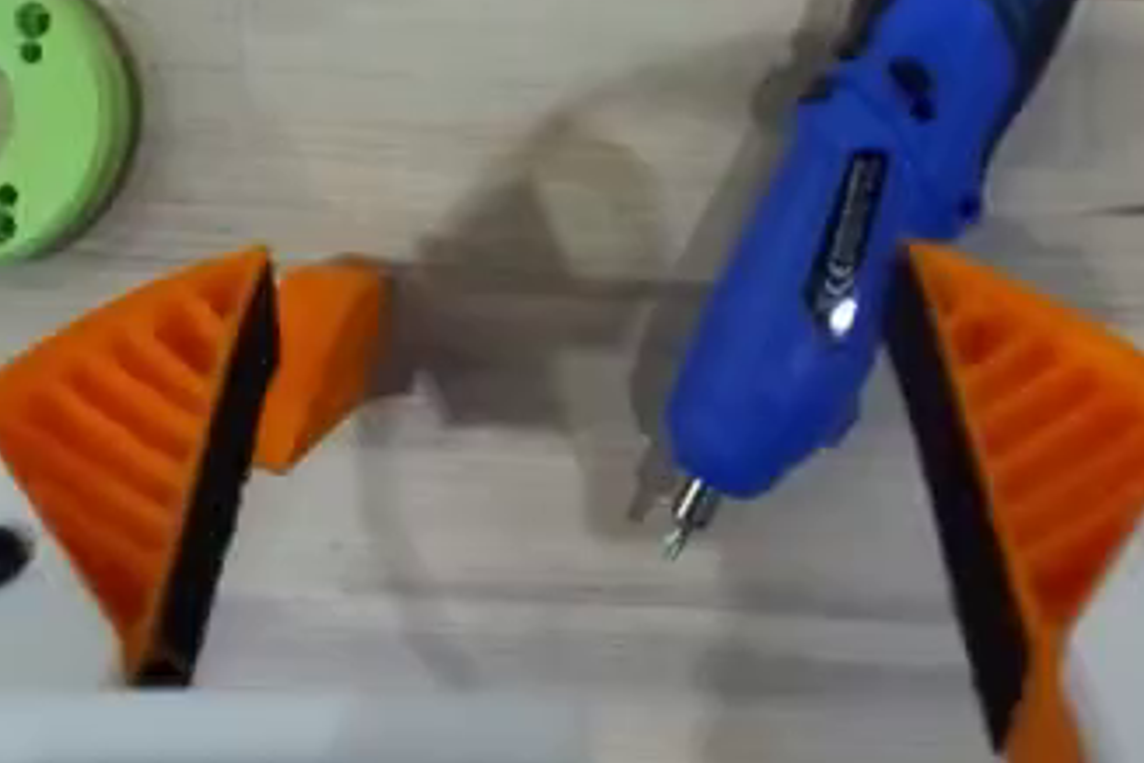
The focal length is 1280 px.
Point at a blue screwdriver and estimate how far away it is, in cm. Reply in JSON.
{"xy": [897, 166], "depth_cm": 31.9}
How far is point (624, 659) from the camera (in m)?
0.367
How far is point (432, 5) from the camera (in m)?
0.364
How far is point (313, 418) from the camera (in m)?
0.303
